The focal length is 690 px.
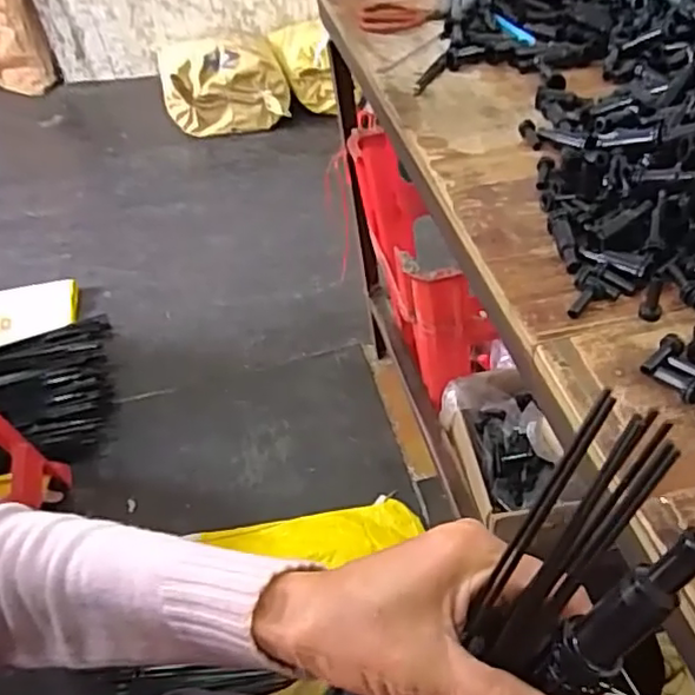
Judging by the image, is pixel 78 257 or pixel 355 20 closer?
pixel 355 20

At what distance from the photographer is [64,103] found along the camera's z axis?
260.1 cm

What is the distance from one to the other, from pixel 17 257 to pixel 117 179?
0.411 meters

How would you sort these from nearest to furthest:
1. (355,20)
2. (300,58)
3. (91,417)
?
(355,20) → (91,417) → (300,58)

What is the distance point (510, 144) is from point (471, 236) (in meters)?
0.174

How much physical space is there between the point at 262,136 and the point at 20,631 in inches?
84.29

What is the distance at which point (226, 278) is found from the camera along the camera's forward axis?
73.93 inches

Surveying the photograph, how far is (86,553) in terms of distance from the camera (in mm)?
340

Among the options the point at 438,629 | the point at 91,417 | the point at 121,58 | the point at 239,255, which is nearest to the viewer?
the point at 438,629

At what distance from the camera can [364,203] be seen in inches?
48.99

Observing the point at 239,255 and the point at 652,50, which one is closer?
the point at 652,50

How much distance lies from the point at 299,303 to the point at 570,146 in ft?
3.753

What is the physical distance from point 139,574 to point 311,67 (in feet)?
7.286

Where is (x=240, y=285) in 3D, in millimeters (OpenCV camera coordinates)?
(-248, -137, 1858)

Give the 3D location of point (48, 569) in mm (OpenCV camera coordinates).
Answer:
(-138, 108, 345)

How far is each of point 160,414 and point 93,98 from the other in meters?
1.438

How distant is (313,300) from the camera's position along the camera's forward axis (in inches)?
70.86

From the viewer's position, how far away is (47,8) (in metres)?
2.563

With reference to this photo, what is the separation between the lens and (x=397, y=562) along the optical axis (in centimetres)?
25.7

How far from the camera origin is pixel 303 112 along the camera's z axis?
2415 mm

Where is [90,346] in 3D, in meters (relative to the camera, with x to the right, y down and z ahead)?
(-0.545, 0.018, 1.664)

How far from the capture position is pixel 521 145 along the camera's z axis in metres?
0.751

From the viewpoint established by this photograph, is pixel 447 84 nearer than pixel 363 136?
Yes
